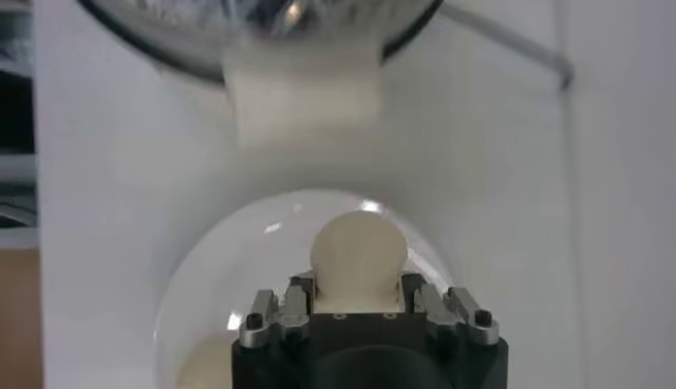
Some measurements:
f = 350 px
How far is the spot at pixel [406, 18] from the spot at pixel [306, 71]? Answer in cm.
10.3 centimeters.
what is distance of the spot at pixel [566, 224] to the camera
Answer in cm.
42.4 centimeters.
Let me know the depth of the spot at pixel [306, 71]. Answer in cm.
18.3 centimeters.
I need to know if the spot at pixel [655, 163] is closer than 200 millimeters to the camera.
No.
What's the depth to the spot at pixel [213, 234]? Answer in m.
0.343 meters.
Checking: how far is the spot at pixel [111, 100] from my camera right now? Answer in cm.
35.3 centimeters.
